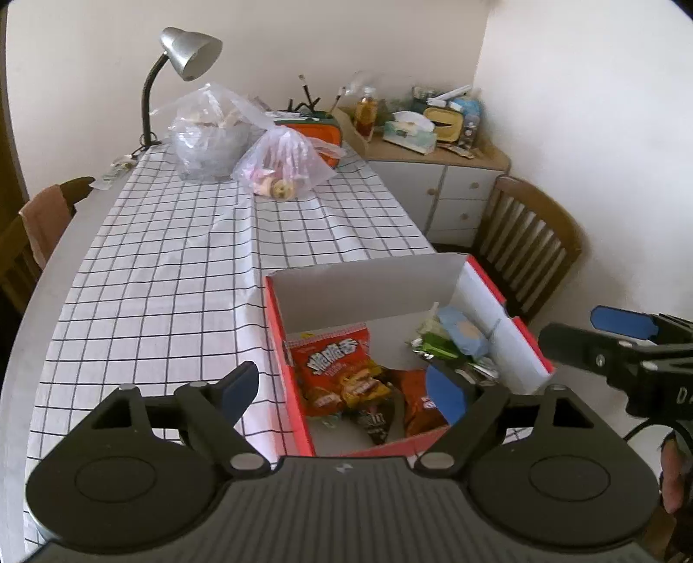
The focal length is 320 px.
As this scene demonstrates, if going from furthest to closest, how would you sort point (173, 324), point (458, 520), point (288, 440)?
point (173, 324) > point (288, 440) > point (458, 520)

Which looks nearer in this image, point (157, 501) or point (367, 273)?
point (157, 501)

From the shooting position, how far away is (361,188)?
0.770 meters

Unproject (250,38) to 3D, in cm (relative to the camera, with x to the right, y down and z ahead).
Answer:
(-30.1, -80.2, 77.6)

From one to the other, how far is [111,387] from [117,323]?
108mm

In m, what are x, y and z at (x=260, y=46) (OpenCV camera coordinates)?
(-0.272, -0.785, 0.806)

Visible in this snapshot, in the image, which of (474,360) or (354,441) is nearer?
(354,441)

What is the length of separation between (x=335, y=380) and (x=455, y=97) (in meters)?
1.207

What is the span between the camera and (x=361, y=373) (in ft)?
1.101

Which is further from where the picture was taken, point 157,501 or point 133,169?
point 133,169

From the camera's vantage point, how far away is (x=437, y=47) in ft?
3.139

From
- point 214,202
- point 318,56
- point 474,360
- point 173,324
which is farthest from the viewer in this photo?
point 318,56

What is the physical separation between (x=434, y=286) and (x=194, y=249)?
407 millimetres

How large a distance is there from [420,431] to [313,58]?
1.106 metres

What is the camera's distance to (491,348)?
0.401 metres

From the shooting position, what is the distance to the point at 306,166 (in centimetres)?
64.1

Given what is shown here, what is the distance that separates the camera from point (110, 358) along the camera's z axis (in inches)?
13.73

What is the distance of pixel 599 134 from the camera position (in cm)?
65.8

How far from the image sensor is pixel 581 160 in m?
0.754

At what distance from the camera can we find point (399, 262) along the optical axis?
0.405 metres

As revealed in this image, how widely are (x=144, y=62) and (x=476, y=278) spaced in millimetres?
1114

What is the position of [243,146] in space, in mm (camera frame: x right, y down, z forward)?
(-236, -335, 684)

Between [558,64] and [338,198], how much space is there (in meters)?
0.899
